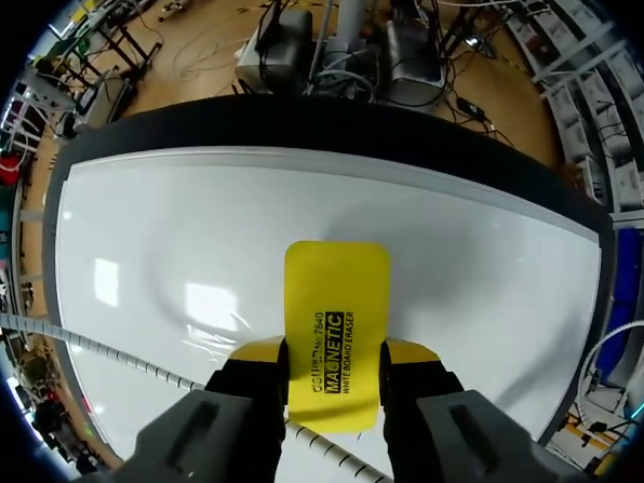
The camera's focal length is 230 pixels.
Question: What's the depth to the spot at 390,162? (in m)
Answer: around 0.160 m

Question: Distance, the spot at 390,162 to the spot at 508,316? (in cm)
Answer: around 18.4 cm

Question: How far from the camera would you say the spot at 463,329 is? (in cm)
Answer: around 15.7 cm

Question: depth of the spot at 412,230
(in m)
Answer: around 0.159 m

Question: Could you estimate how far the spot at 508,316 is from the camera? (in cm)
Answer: around 15.7 cm

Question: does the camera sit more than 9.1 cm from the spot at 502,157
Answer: yes

